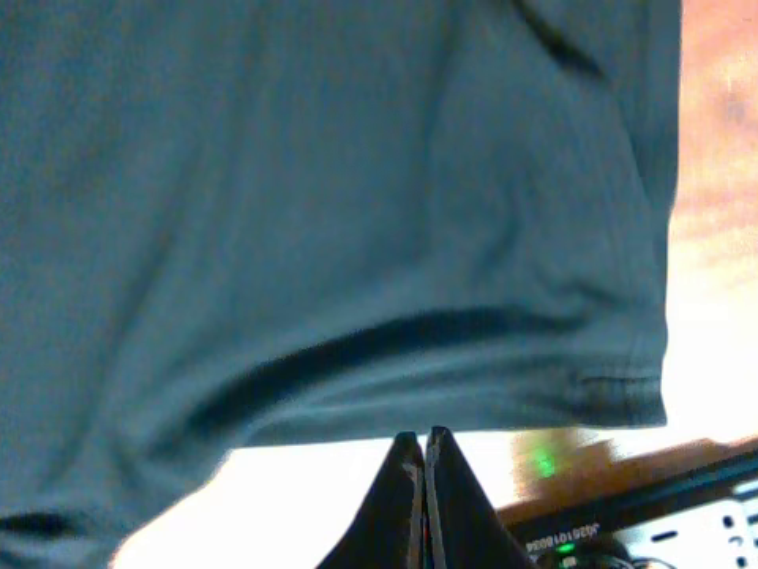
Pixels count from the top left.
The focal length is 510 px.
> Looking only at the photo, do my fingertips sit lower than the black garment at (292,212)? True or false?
True.
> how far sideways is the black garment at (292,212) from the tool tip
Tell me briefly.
6.3 cm to the left.
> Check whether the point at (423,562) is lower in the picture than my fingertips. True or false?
True.
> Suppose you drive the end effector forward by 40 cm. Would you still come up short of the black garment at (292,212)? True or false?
False.
